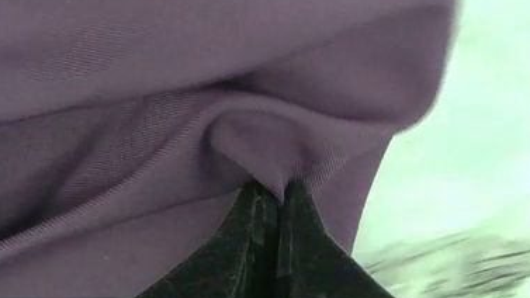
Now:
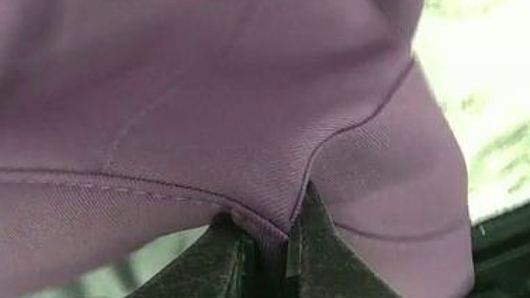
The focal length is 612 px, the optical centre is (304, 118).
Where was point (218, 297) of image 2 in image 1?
on the gripper
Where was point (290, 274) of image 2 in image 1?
on the gripper
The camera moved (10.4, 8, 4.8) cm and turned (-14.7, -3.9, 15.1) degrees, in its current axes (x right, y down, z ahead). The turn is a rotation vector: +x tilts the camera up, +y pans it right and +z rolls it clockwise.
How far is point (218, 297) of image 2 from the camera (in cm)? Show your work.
In image 1: it moves with the camera, so can't triangulate
Estimated depth ≈ 7.9 cm
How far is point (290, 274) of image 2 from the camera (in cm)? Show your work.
In image 1: it moves with the camera, so can't triangulate
Estimated depth ≈ 8.9 cm
